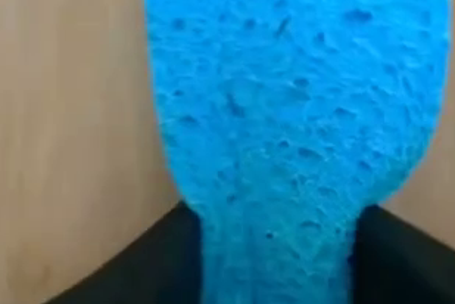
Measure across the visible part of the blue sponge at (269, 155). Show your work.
Actual span ~ 4.8 cm
Edges: (167, 159), (427, 149)
Span in pixels = sqrt((427 - 167)**2 + (159 - 149)**2) = 260 px
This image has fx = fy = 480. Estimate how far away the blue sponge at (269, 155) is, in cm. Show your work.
Distance = focal length * actual span / span in pixels = 480 * 4.8 / 260 = 8.9 cm
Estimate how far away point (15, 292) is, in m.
0.100
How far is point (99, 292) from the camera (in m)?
0.062
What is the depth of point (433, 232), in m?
0.106
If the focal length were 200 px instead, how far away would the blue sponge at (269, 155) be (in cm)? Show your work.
Distance = focal length * actual span / span in pixels = 200 * 4.8 / 260 = 3.7 cm
